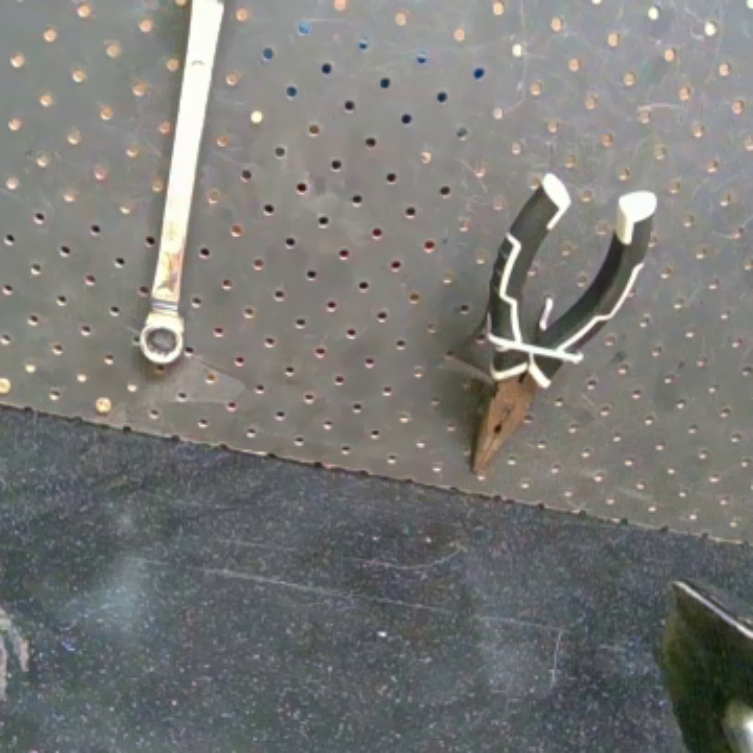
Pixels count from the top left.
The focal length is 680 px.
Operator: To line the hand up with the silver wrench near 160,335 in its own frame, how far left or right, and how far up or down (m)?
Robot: Move 0.095m to the left and 0.060m down.
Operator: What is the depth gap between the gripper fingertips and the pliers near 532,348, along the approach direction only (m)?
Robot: Still 0.217m.
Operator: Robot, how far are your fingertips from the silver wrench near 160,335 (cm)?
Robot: Looks like 26.6cm.
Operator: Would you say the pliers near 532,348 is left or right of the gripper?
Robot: Right!
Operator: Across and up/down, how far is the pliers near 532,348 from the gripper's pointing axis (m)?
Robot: You'd move 0.084m to the right and 0.051m down.
